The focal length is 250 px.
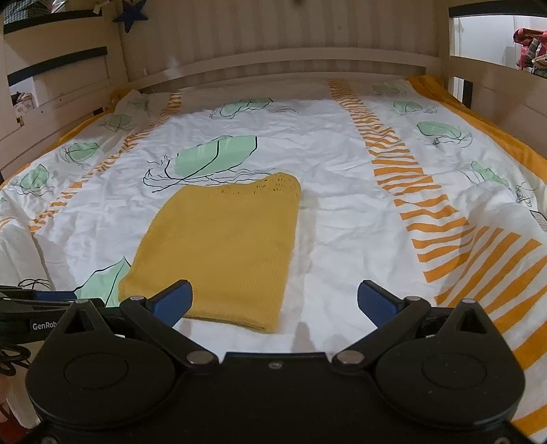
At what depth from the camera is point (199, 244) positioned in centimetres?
26.6

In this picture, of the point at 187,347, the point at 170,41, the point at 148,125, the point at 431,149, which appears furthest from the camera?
the point at 170,41

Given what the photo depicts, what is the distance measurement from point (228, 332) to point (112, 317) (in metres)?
0.143

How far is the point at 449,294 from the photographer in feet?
0.613

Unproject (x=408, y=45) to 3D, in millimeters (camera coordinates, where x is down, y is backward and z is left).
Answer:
(-894, -919, -657)

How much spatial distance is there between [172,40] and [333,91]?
0.938 meters

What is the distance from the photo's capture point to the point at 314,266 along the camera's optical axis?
9.97 inches

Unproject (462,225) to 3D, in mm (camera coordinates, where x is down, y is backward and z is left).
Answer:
(1, -262, -235)

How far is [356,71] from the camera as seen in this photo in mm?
1064

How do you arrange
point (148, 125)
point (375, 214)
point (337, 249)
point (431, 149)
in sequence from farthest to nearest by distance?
point (148, 125), point (431, 149), point (375, 214), point (337, 249)

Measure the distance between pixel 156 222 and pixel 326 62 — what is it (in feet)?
3.843

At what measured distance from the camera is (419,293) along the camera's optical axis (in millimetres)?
205

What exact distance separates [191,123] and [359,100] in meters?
0.618

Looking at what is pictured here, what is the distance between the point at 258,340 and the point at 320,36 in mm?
1305

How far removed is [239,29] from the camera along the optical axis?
1006 millimetres

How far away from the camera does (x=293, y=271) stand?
0.250 meters

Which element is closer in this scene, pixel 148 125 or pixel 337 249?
pixel 337 249

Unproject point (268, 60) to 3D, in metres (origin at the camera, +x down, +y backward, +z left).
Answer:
(-0.803, -1.066, 0.040)

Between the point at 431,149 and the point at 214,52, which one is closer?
the point at 431,149

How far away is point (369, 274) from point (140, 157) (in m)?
0.672

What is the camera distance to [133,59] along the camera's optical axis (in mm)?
1103

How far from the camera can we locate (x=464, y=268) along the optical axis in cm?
20.0

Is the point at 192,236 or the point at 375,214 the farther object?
the point at 375,214
